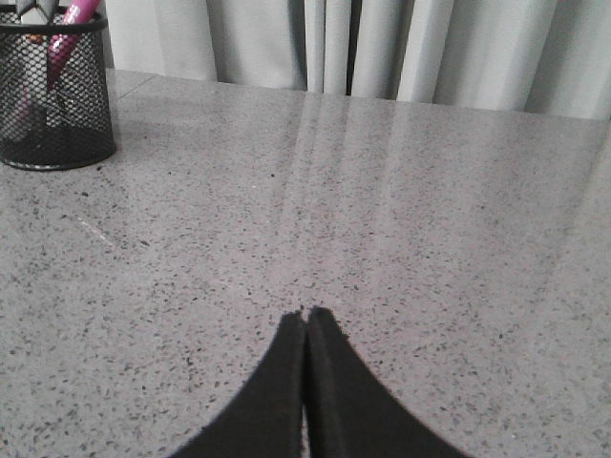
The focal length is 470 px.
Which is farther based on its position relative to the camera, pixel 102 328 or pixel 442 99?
pixel 442 99

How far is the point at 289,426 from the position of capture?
0.068m

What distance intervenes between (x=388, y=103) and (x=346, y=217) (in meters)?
0.294

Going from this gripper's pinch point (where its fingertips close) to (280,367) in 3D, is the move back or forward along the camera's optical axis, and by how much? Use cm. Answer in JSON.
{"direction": "back", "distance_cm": 3.2}

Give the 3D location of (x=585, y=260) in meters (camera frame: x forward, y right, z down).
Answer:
(0.285, 0.167, 0.025)

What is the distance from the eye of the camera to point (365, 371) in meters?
0.084

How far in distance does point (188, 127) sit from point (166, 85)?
0.141 metres

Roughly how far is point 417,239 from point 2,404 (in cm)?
22.2

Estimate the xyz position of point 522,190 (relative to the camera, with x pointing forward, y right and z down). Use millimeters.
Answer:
(368, 167, -23)

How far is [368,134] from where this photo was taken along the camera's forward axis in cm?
45.8

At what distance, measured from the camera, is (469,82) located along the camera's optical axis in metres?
0.587

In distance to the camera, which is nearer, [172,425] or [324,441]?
[324,441]

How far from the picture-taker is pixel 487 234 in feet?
0.994

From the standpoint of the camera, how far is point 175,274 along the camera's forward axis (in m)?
0.241

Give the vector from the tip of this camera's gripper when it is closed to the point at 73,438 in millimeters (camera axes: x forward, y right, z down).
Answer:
(43, -81, 43)

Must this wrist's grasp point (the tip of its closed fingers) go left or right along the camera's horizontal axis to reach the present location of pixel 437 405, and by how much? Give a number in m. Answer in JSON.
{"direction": "right", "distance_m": 0.050}

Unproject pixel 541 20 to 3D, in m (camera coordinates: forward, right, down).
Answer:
(0.538, 0.265, -0.227)

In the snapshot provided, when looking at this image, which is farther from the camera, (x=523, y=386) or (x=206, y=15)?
(x=206, y=15)

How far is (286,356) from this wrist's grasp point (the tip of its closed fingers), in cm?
2.9

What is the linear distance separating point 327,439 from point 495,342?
176 mm

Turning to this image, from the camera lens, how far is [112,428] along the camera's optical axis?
0.165m

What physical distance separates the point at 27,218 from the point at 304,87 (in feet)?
1.351

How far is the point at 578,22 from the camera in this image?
1.779ft

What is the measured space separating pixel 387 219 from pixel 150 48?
415 mm

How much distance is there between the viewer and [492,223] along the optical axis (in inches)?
12.41

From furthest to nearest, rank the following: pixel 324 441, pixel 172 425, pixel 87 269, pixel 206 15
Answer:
1. pixel 206 15
2. pixel 87 269
3. pixel 172 425
4. pixel 324 441

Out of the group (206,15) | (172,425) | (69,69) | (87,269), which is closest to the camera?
(172,425)
